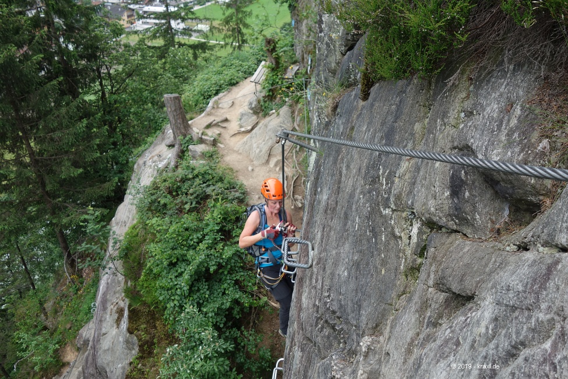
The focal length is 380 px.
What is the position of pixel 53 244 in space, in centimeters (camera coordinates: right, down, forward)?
(-1036, 245, 1692)

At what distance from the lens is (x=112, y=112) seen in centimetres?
1809

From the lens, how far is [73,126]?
45.4 ft

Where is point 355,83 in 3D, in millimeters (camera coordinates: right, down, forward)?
(1073, -1583, 5641)

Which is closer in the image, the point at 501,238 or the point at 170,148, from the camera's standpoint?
the point at 501,238

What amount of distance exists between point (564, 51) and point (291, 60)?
11.6 m

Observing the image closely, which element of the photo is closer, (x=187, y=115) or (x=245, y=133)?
(x=245, y=133)

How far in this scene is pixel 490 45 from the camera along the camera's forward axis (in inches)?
123

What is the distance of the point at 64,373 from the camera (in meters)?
11.7

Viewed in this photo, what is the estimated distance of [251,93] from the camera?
48.8 feet

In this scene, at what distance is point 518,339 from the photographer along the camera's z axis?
6.95 ft

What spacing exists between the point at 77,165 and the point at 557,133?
1567cm

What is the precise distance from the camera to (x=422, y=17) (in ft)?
10.2

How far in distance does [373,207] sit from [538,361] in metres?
2.18

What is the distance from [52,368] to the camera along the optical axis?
1233cm

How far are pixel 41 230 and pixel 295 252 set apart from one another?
1666 centimetres

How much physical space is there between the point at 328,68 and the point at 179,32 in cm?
2098

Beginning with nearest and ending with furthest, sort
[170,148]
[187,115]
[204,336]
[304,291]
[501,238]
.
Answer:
[501,238] < [304,291] < [204,336] < [170,148] < [187,115]

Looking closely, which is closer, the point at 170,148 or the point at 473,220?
the point at 473,220

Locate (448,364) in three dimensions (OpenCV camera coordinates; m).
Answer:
(1.07, 1.15, 2.46)

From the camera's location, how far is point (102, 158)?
15305 mm

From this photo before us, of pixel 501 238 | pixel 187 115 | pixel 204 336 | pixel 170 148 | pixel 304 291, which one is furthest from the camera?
pixel 187 115

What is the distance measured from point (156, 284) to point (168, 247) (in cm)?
85
